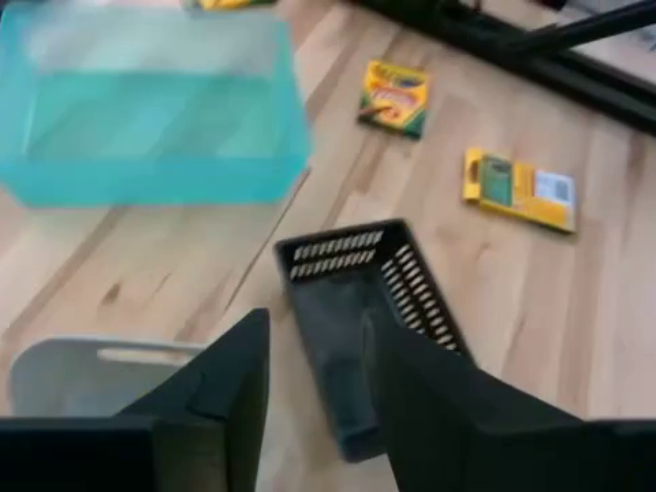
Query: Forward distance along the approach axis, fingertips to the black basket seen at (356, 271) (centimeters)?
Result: 25.5
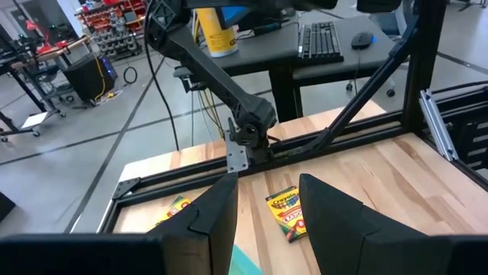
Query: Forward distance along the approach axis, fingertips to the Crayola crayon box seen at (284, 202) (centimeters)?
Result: 32.6
